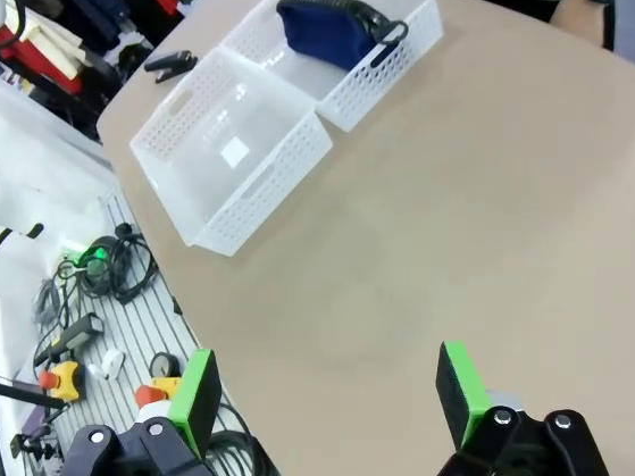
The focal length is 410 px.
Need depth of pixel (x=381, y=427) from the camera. 35.0 centimetres.
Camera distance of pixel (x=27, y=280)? 164.9 centimetres.
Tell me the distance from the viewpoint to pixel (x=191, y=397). 10.9 centimetres.
